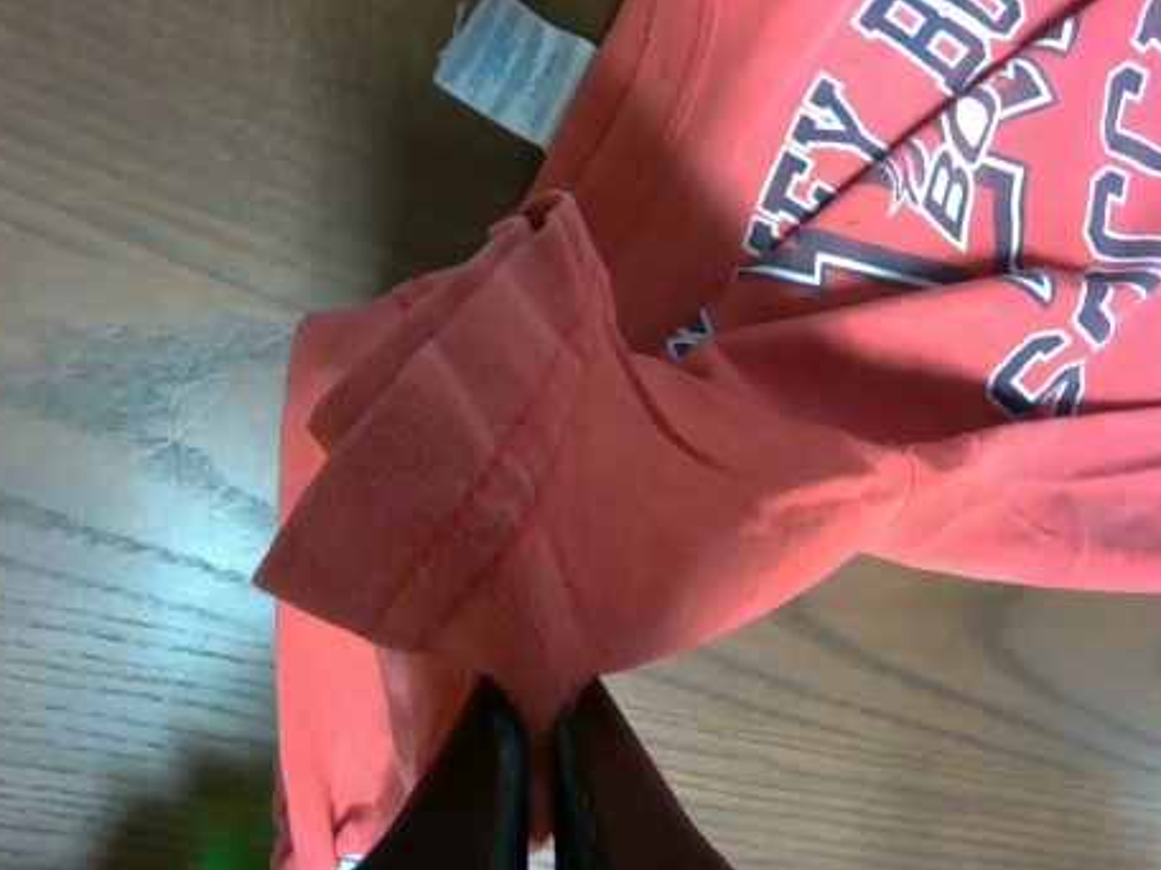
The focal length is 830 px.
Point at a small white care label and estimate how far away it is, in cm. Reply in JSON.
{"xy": [515, 62], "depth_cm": 23.7}
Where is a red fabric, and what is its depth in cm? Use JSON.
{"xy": [996, 377], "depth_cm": 27.3}
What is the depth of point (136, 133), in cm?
22.0
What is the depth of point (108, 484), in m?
0.232
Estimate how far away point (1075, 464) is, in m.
0.287
